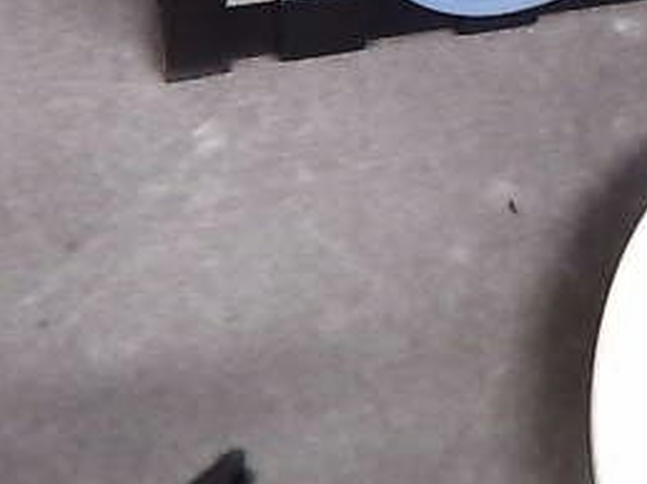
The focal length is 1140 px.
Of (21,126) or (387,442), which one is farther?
(21,126)

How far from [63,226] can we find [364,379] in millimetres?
81

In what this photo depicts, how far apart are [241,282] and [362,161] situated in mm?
45

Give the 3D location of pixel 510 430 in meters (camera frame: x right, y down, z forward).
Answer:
(0.045, 0.046, 0.276)

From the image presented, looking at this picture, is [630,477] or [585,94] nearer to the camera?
[630,477]

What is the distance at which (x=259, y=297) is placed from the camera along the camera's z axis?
282 mm

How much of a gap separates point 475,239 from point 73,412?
10.6 cm

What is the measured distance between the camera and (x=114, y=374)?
27.2 centimetres

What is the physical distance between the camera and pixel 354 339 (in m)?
0.280

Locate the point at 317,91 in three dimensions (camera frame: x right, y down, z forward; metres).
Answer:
(-0.002, -0.040, 0.305)

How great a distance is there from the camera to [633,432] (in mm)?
263

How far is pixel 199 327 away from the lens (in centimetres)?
27.8

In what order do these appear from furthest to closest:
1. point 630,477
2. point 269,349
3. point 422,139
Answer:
1. point 422,139
2. point 269,349
3. point 630,477

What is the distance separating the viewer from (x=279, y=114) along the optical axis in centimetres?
30.1

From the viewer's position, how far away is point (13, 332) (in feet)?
0.897

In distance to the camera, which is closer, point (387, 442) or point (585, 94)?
point (387, 442)

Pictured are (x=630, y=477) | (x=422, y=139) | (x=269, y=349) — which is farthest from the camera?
(x=422, y=139)

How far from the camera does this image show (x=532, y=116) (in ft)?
1.015

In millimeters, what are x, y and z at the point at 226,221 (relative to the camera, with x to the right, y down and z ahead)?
(-24, -5, 289)

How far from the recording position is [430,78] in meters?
0.310

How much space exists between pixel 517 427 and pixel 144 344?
0.091m

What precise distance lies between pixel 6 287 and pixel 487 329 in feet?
0.377

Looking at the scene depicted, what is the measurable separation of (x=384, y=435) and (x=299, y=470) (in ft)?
0.071
